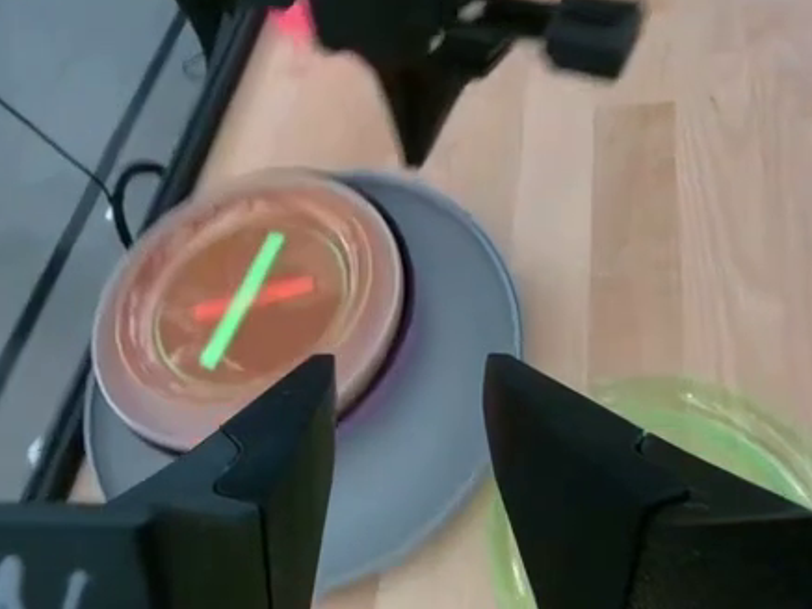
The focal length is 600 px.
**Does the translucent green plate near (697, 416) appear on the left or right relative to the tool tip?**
Right

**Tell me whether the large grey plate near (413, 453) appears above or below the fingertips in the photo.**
Below

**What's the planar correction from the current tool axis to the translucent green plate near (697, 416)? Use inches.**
Right: 6.1 in and down: 4.1 in

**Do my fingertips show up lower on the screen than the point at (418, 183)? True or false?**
True

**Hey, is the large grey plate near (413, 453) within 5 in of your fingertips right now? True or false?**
False

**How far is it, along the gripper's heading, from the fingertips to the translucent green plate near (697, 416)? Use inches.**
6.1 in

